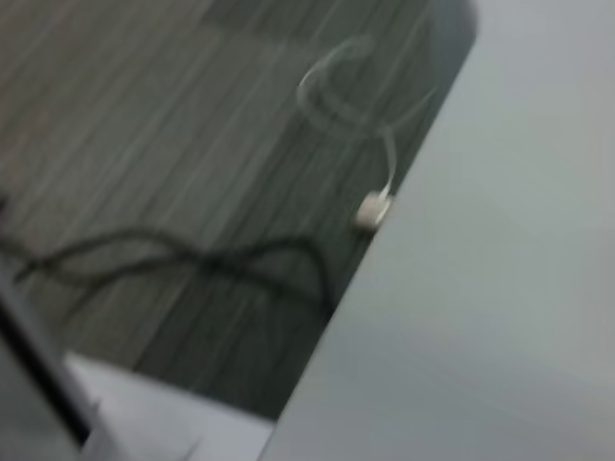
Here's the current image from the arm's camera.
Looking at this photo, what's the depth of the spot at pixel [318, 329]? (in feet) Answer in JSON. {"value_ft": 4.2}
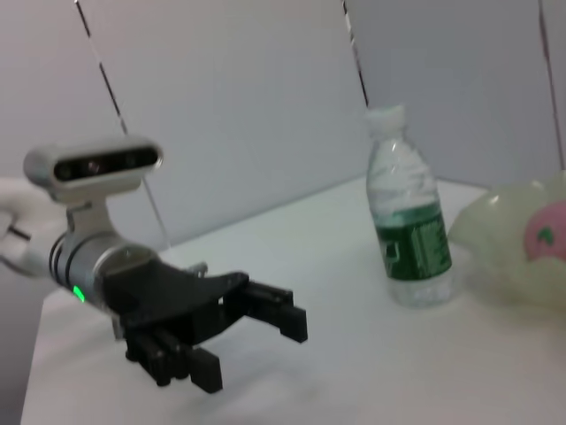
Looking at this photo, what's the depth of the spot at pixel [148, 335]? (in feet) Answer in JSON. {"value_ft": 1.1}
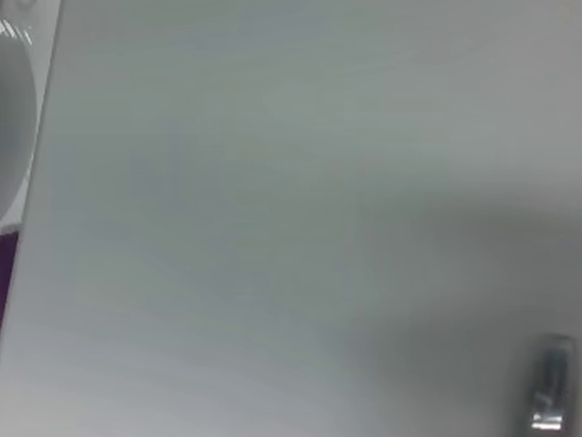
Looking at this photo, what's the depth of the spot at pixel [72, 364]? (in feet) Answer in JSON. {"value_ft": 0.7}
